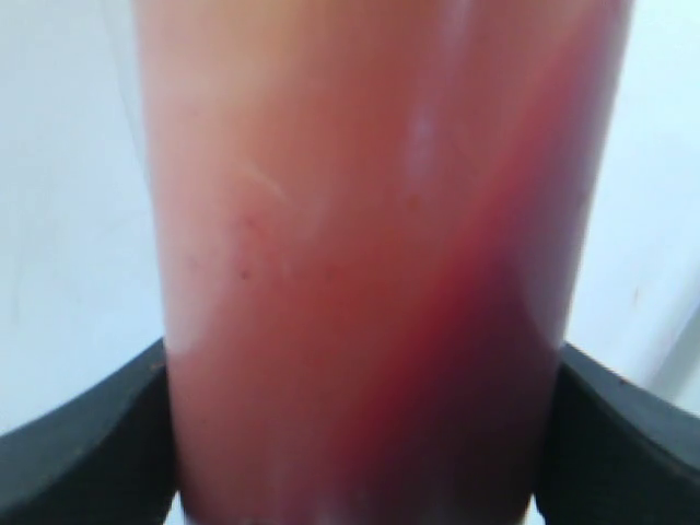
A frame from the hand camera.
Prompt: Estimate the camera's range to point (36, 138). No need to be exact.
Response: Approximately 30 cm

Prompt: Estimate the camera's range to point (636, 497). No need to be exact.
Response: Approximately 8 cm

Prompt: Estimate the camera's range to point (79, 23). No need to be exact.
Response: Approximately 32 cm

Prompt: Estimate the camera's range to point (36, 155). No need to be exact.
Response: Approximately 30 cm

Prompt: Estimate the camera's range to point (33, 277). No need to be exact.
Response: Approximately 29 cm

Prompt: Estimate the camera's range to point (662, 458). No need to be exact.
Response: Approximately 7 cm

